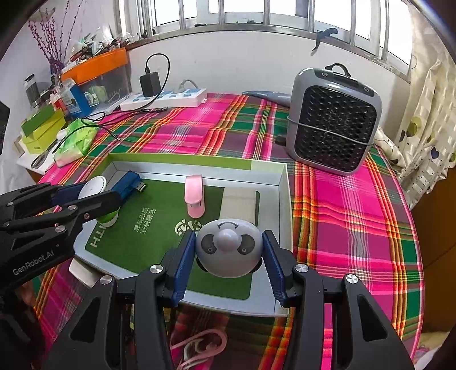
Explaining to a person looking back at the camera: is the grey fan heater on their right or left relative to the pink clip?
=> left
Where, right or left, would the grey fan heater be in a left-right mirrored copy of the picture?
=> left
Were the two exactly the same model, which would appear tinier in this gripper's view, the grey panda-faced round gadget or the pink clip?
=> the pink clip
